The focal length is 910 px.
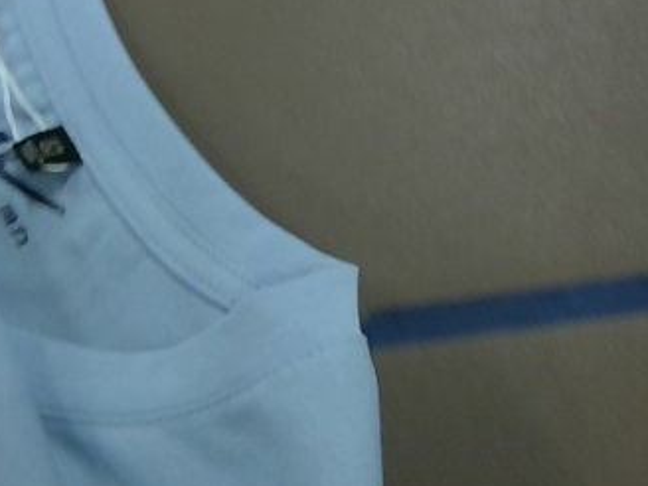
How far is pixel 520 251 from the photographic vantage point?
24.0 centimetres

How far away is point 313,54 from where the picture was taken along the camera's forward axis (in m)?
0.26

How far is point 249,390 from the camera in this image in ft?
0.70

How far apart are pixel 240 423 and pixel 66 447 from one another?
4.7cm

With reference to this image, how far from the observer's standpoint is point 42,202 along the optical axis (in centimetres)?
25.2

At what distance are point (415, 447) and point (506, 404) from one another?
0.082 ft

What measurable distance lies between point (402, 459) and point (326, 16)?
125 mm

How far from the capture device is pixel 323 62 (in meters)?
0.26

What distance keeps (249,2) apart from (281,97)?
0.03 metres

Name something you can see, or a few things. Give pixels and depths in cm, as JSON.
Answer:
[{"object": "bench", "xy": [569, 0], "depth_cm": 26.2}]

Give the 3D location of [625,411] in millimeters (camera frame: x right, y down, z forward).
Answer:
(73, 41, 229)

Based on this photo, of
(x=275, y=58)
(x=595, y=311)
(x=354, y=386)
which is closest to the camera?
(x=354, y=386)

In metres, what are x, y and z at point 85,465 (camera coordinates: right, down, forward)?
(-0.058, 0.054, 0.222)

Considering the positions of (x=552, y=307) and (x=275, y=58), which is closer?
(x=552, y=307)

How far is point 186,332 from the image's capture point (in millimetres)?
237

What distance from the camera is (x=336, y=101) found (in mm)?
256

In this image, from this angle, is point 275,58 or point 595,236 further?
point 275,58

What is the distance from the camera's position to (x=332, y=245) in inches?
9.57
